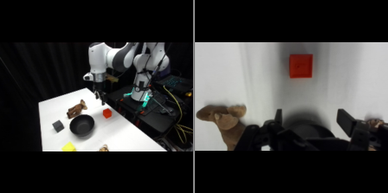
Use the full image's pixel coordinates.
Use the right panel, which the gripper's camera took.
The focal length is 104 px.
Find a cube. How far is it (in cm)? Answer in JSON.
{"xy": [301, 66], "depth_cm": 25.6}
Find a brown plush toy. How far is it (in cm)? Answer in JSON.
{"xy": [225, 121], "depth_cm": 28.4}
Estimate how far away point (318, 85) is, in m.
0.317
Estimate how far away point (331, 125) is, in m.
0.352
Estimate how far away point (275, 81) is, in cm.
31.3
